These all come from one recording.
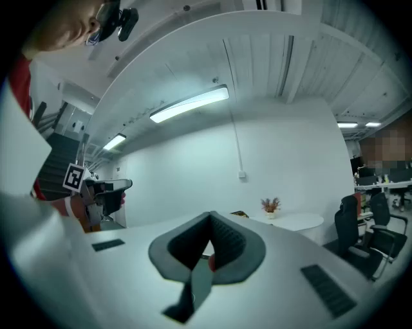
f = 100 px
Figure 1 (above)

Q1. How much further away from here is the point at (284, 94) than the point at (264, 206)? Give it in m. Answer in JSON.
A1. {"estimate_m": 0.16}

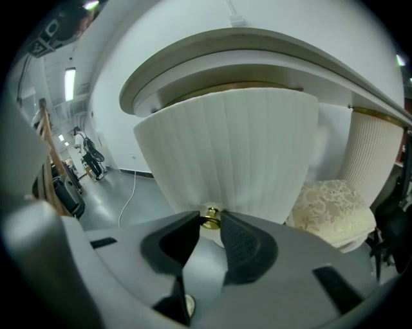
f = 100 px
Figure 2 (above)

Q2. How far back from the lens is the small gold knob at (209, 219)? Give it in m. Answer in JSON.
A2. {"estimate_m": 0.10}

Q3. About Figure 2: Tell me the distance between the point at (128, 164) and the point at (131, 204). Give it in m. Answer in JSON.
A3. {"estimate_m": 1.01}

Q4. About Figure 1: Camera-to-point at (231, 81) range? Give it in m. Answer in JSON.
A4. {"estimate_m": 1.15}

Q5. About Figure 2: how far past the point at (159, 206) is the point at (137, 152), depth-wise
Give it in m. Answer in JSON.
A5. {"estimate_m": 0.38}

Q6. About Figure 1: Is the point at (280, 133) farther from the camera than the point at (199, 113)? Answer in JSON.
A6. {"estimate": false}

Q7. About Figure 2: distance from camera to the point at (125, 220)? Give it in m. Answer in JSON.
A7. {"estimate_m": 0.74}

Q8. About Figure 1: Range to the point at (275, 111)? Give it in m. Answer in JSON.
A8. {"estimate_m": 1.31}

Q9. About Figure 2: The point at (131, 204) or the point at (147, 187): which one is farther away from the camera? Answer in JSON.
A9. {"estimate": "point at (147, 187)"}

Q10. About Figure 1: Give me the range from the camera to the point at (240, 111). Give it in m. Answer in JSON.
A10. {"estimate_m": 1.51}

